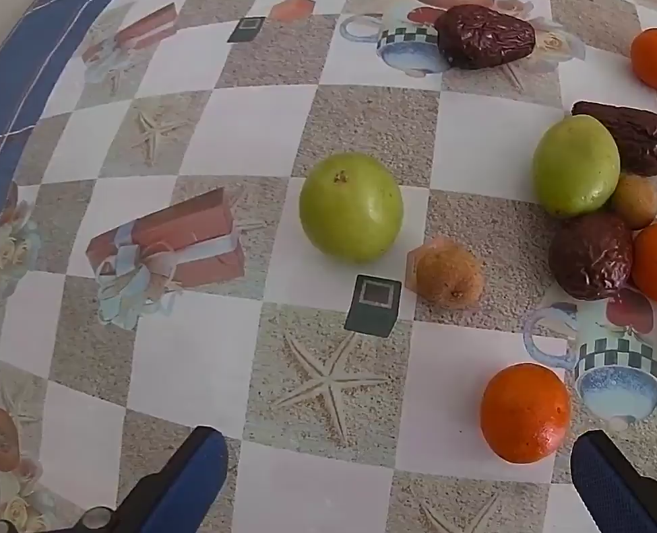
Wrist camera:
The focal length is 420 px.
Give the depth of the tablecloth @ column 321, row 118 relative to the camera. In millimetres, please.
~205 mm
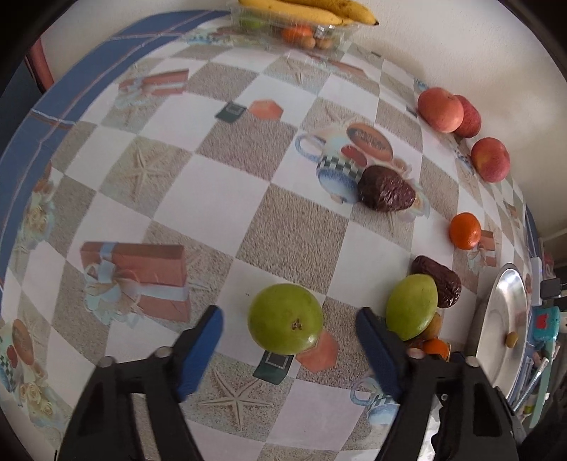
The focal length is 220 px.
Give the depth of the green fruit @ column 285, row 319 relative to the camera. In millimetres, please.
~90 mm
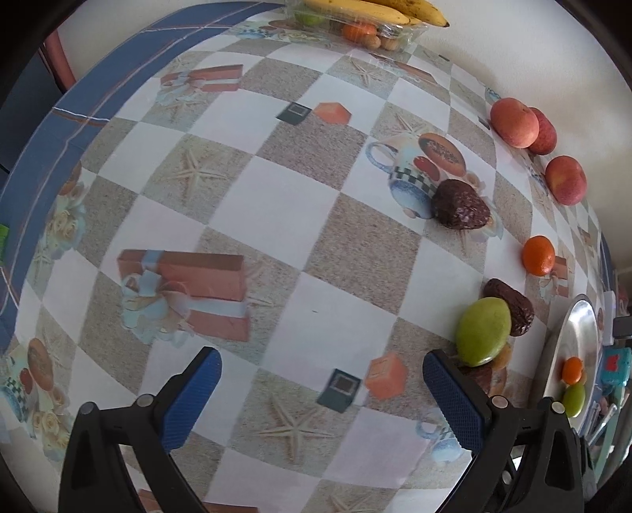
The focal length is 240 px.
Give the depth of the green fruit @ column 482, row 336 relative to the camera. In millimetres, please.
~124 mm
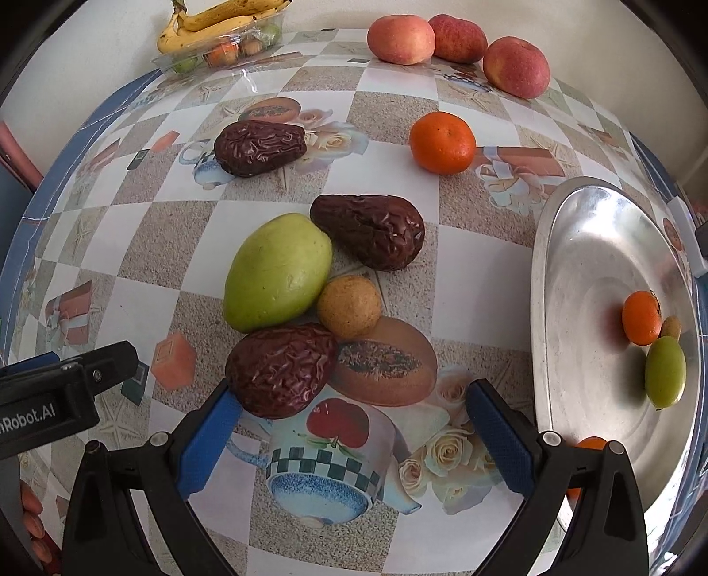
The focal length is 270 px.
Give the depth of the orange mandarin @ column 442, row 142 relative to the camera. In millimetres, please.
~121 mm
